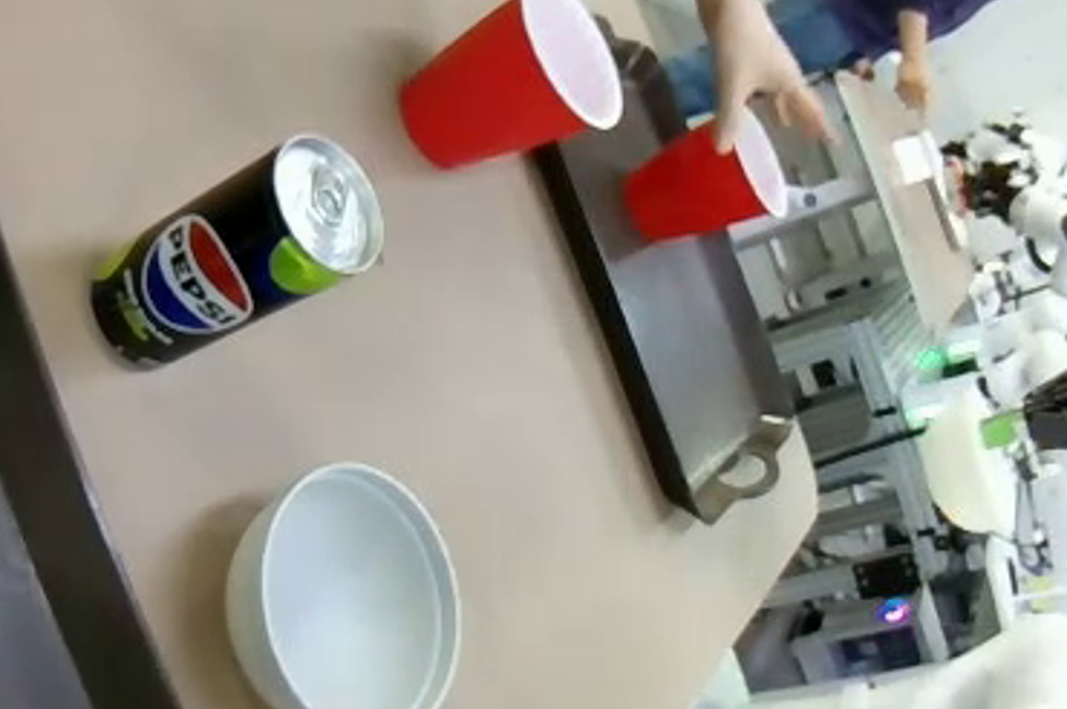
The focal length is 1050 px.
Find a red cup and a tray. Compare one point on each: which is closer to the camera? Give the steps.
Red cup: at (529, 79), depth ≈ 56.3 cm
Tray: at (676, 312), depth ≈ 86.2 cm
Compare the depths: 56.3 < 86.2
Closer to the camera: red cup
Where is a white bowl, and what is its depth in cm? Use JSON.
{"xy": [344, 612], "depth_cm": 46.1}
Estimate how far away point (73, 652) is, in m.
0.357
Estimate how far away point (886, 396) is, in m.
2.409
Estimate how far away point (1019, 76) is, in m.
3.941
